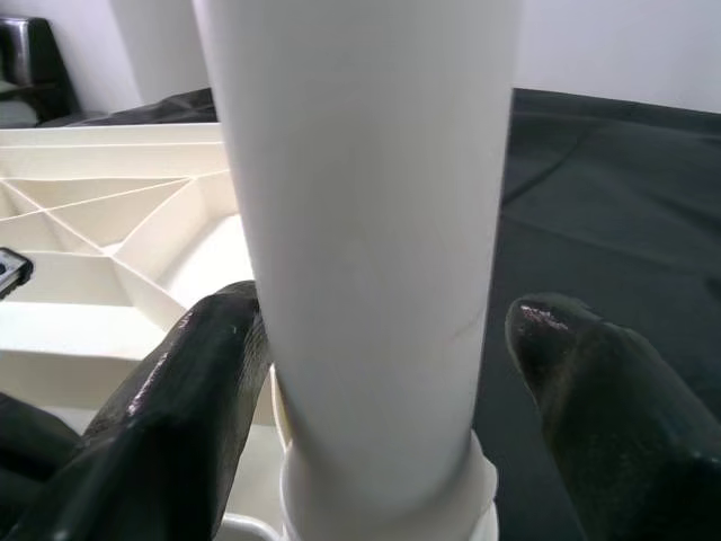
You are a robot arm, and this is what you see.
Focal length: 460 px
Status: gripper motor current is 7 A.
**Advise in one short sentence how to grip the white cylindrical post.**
Center the post between the fingers and close them evenly on its smooth sides.

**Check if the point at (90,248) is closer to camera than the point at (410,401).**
No

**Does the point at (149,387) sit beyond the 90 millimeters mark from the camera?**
No

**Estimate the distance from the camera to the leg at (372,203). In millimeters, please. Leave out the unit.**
50

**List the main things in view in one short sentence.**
A white cylindrical post, a cream plastic piece with ribs, black gripper fingers and a black cloth are in view.

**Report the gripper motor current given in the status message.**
The gripper motor current is 7 A.

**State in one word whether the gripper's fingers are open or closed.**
Open

